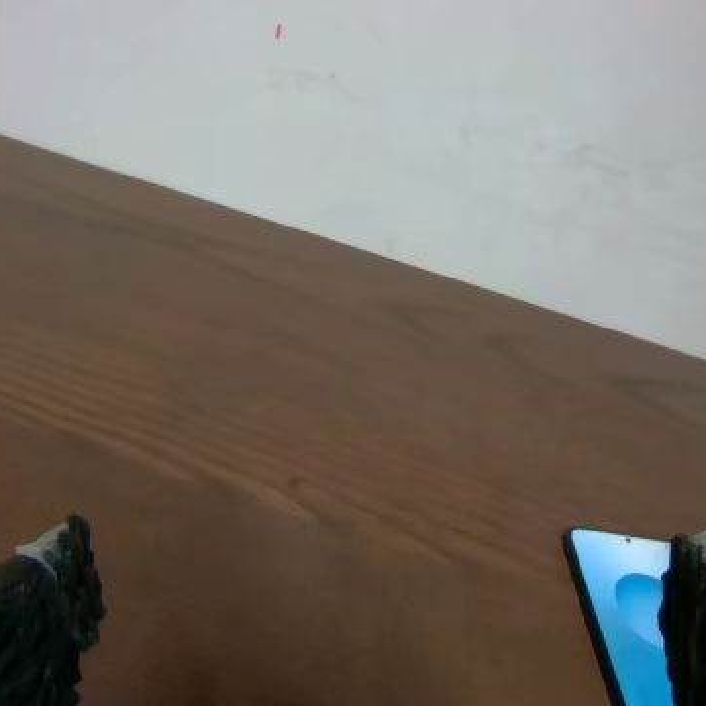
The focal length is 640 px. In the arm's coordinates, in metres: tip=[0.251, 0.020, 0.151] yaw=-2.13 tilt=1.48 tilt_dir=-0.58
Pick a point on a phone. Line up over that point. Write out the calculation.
Phone: at (620, 561)
Spot straight below the gripper: below the image
Gap right in the image ≈ 0.171 m
Gap up in the image ≈ 0.170 m
Image right, in the arm's axes = (cos(yaw), sin(yaw)) = (cos(-2.13), sin(-2.13)) = (-0.531, -0.848)
Image up, in the arm's axes = (-sin(yaw), cos(yaw)) = (0.848, -0.531)
Move = gap right × image right + gap up × image up = 0.171 × (-0.531, -0.848) + 0.170 × (0.848, -0.531) = (0.053, -0.235) m
New position = tip + move = (0.251, 0.020) + (0.053, -0.235) = (0.304, -0.215) m
Length of the move = √(0.053² + (-0.235)²) = 0.241 m
Lined up to begin with (within 0.02 m)? 0.241 ≥ 0.02, so no
